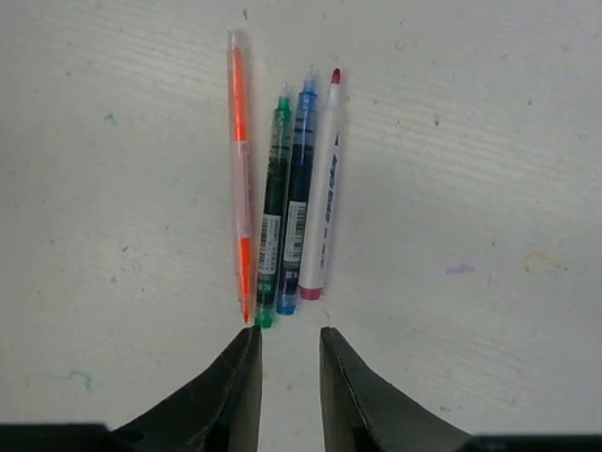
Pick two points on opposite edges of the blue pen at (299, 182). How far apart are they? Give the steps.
Actual size ~ 11.6 cm
Opposite edges: (286, 315), (310, 77)
Size in pixels = sqrt((310 - 286)**2 + (315 - 77)**2) = 239 px
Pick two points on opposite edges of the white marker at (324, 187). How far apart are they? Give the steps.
Actual size ~ 11.0 cm
Opposite edges: (310, 298), (339, 69)
Size in pixels = sqrt((339 - 310)**2 + (298 - 69)**2) = 231 px
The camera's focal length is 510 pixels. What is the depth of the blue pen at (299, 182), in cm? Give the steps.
Depth = focal length * actual size / size in pixels = 510 * 11.6 / 239 = 24.8 cm
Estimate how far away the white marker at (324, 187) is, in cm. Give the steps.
Depth = focal length * actual size / size in pixels = 510 * 11.0 / 231 = 24.3 cm
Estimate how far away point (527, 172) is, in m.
0.24
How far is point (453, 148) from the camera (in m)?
0.24
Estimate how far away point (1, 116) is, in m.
0.28
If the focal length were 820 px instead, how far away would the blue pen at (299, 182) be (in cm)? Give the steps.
Depth = focal length * actual size / size in pixels = 820 * 11.6 / 239 = 39.8 cm
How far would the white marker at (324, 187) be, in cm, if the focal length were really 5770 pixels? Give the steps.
Depth = focal length * actual size / size in pixels = 5770 * 11.0 / 231 = 274.8 cm
